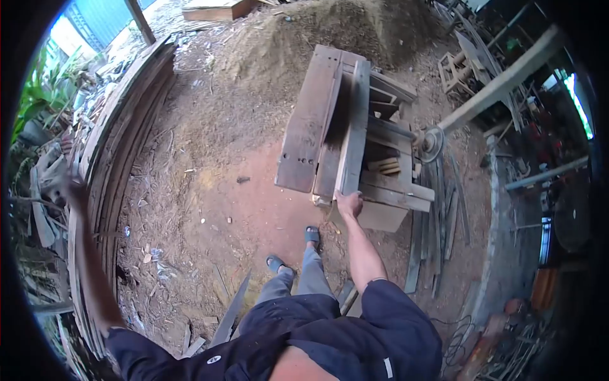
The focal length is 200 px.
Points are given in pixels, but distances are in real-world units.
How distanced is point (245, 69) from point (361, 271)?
5.793 feet

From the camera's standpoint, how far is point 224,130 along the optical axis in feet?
5.197

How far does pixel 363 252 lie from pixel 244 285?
105.6 cm

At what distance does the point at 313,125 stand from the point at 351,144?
0.642 feet

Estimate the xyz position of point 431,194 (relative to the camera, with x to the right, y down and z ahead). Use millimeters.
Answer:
(652, 27, 855)

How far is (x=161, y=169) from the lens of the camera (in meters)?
1.390

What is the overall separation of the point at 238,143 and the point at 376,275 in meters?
1.498

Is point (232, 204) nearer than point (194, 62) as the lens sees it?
Yes

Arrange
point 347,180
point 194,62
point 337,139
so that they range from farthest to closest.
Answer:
point 194,62
point 337,139
point 347,180

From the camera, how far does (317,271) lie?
32.26 inches

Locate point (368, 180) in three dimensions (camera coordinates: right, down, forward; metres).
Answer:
(0.279, -0.035, 0.826)

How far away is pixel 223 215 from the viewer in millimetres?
1386

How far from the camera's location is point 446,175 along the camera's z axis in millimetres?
1626

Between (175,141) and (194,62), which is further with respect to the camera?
(194,62)

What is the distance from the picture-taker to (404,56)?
1.972 metres

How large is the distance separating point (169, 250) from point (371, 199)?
1554 mm

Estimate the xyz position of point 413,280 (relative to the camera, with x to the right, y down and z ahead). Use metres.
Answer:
(0.968, 0.820, 1.403)

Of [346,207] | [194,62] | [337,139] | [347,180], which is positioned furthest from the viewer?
[194,62]

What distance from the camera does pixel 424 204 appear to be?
84.0 cm

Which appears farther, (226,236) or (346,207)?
(226,236)

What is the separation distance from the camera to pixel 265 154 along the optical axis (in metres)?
1.513

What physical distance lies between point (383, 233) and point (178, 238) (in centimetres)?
169.6

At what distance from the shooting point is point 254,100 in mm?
1611
